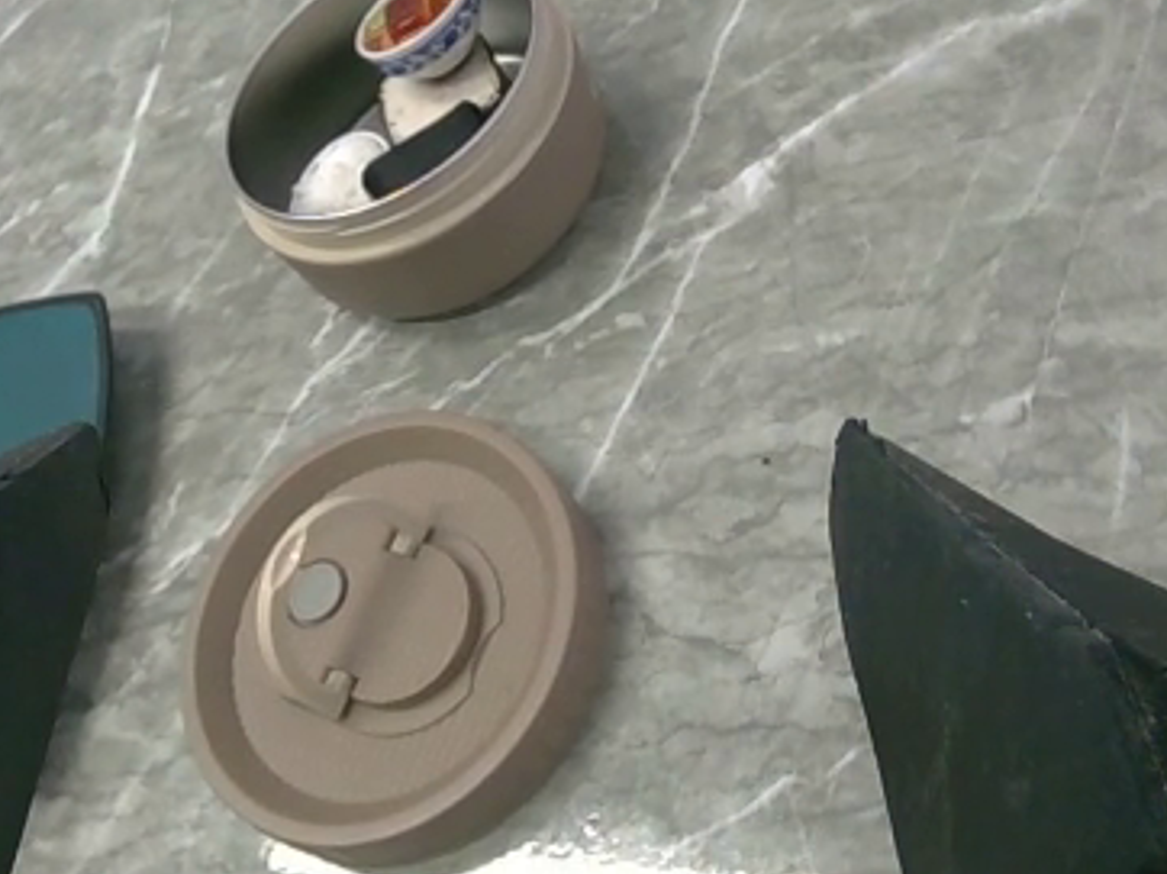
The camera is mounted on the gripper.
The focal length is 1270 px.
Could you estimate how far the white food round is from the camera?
around 39.7 centimetres
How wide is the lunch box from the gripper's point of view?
around 10.8 centimetres
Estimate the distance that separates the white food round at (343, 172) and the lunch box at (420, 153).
around 4.5 centimetres
